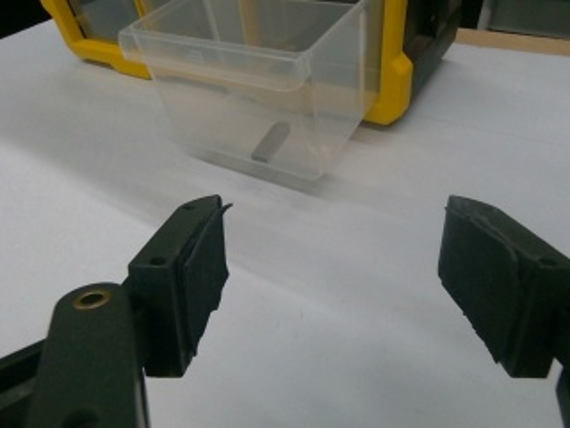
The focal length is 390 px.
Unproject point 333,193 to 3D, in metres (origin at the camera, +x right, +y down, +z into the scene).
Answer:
(0.032, -0.013, 0.251)

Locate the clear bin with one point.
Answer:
[255,84]

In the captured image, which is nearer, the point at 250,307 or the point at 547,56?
the point at 250,307

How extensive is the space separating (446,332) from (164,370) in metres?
0.142

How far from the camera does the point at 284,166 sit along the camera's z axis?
23.5cm

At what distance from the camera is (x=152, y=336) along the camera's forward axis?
0.076 metres

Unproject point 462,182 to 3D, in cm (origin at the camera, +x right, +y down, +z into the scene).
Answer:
(11.4, -2.0, 24.5)

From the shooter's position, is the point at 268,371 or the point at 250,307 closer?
the point at 268,371

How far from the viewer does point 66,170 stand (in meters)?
0.303

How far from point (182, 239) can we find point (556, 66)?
39.3cm

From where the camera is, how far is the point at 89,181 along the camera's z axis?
29.0 centimetres

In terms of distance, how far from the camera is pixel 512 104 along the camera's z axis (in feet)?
0.990

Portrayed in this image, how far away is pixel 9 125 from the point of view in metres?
0.364

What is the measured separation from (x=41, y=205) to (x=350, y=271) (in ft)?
0.714

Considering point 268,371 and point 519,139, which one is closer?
point 268,371

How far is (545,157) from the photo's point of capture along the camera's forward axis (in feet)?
0.830

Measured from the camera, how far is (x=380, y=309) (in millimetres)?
189

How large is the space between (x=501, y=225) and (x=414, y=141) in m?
0.210
